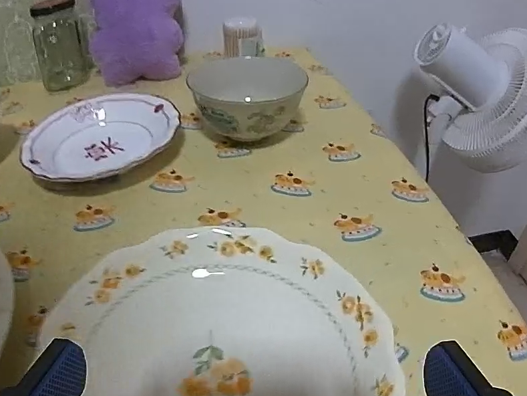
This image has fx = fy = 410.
Query: Tell me if the smaller green-patterned bowl near (258, 104) would slide into a 0.2 m opening without touching the sides.
[A] Yes
[B] No
Result: A
Query: distance the small plate near (99, 137) and the smaller green-patterned bowl near (258, 104)
[A] 0.202 m
[B] 0.766 m
[C] 0.103 m
[D] 0.393 m
Result: A
